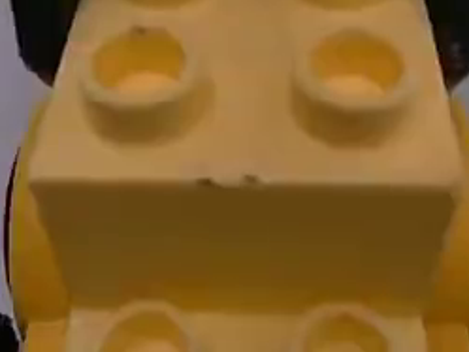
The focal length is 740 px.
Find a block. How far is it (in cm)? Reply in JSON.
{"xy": [249, 44], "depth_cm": 6.7}
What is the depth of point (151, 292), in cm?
6.6
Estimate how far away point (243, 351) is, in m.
0.06
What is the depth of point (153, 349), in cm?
6.3
